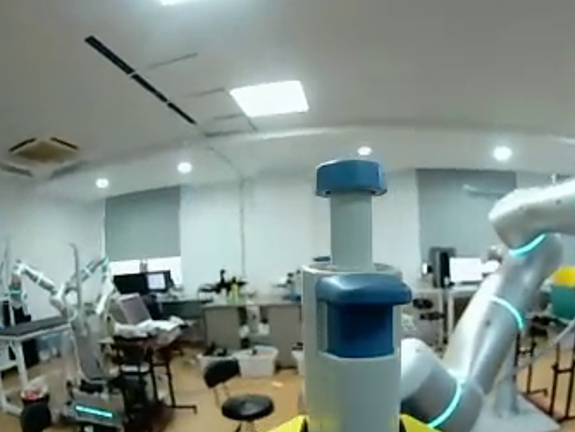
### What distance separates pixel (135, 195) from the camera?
6.05m

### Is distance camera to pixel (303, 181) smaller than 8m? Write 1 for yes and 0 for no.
1

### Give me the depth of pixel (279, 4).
1.90m

